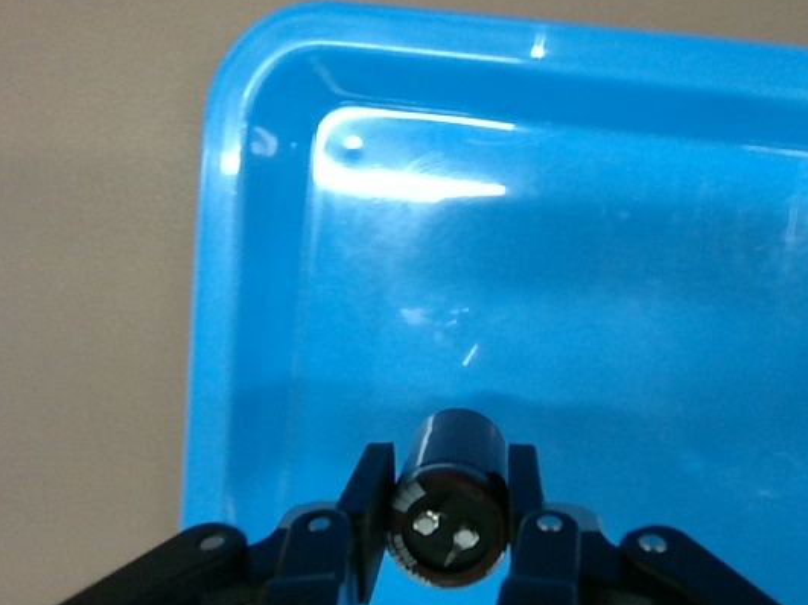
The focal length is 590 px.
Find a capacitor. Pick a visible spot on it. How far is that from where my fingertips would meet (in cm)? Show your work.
Where the fingertips would meet: at (448, 499), depth ≈ 16.4 cm
Capacitor: at (448, 517), depth ≈ 13.4 cm
Ahead = object depth - fingertip depth = 13.4 - 16.4 = -3.0 cm
Right of the fingertips ≈ 0.2 cm
Down from the fingertips ≈ -0.8 cm
Distance = √(ahead² + right² + down²) = √((-3.0)² + 0.2² + (-0.8)²) = 3.1 cm
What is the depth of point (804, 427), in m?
0.20
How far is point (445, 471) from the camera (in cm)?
13.6
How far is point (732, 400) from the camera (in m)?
0.20
